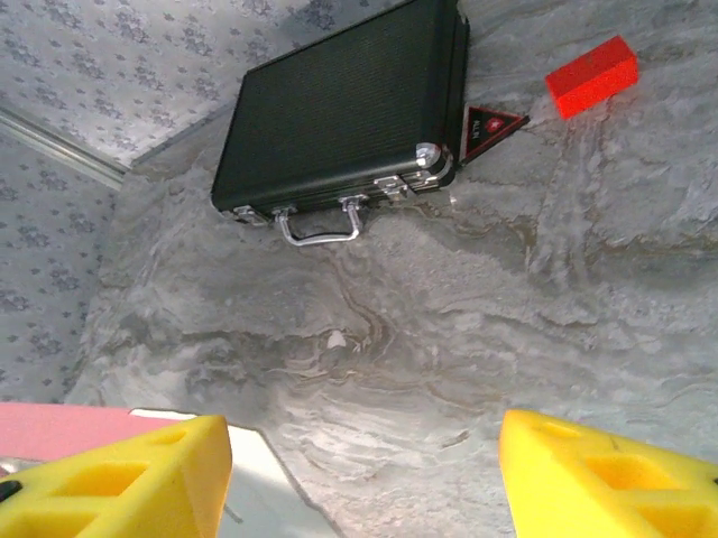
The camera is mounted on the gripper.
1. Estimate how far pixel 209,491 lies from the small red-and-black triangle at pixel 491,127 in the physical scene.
394 mm
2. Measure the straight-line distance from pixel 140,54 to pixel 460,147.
521 mm
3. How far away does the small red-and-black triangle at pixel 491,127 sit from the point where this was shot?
404 mm
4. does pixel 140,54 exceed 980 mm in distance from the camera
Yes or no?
no
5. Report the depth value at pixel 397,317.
397 mm
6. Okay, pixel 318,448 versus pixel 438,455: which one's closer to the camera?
pixel 438,455
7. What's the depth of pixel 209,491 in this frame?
83 mm
